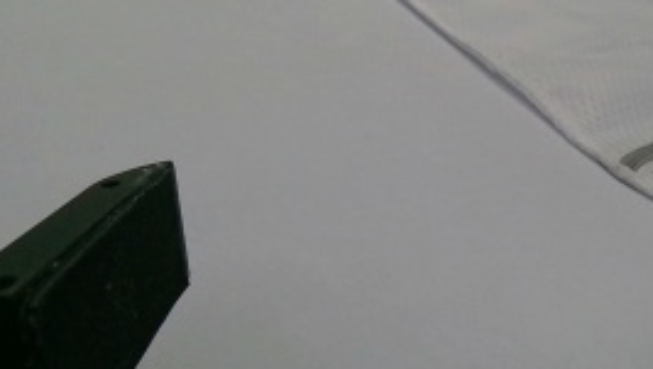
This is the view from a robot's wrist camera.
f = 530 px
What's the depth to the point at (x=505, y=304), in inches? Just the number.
7.8
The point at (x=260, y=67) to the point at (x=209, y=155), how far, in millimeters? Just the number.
89
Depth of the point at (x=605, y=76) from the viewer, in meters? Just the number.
0.345
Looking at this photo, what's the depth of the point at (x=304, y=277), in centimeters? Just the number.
20.4
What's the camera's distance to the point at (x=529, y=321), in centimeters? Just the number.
19.2
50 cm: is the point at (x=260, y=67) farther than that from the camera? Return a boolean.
False
